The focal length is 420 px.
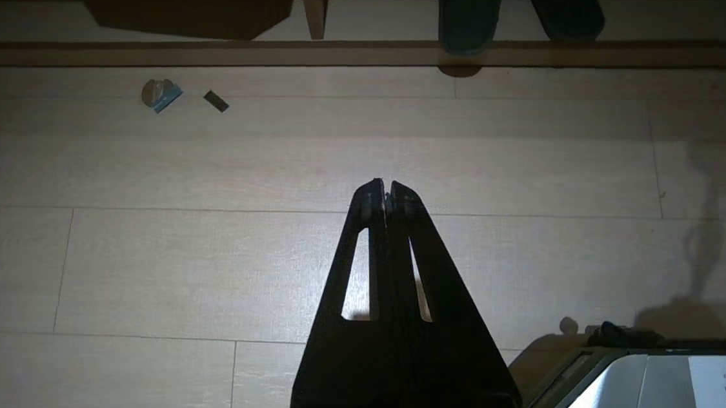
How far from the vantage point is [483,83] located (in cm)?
70.3

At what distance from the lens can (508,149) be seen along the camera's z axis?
678mm

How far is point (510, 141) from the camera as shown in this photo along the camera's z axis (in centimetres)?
68.1

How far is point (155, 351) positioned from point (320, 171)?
373mm

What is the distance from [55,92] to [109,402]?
1.740ft

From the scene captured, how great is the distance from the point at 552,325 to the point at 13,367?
82.1 centimetres

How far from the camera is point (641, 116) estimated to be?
688 mm

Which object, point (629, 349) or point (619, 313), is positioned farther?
point (619, 313)

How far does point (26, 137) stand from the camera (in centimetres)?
69.3

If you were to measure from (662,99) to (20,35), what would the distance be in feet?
3.422

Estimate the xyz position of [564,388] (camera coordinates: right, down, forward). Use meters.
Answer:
(0.185, 0.171, 0.385)

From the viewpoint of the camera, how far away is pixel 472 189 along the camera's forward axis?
2.180 ft

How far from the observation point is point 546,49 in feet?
2.151

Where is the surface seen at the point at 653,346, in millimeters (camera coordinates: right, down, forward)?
(265, 131, 385)

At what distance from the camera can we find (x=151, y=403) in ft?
1.957

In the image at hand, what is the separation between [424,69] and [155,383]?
0.653 m

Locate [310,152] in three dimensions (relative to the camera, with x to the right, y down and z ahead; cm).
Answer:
(-8.6, -8.4, 68.0)

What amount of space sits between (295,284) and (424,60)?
416 mm

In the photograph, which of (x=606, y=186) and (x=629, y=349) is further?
(x=606, y=186)

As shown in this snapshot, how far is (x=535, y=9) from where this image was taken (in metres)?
0.645
